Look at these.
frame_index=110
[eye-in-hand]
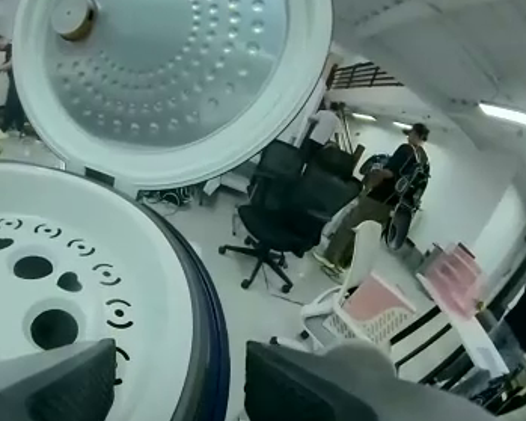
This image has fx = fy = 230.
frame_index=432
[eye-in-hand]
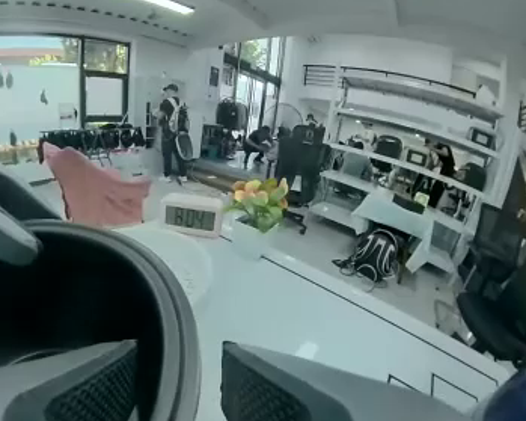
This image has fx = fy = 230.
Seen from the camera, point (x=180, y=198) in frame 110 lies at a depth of 2.238 m.
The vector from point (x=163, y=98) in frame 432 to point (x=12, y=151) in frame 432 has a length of 2.858 m.
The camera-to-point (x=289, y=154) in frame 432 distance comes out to 2.377 m.
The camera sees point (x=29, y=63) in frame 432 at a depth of 2.003 m.
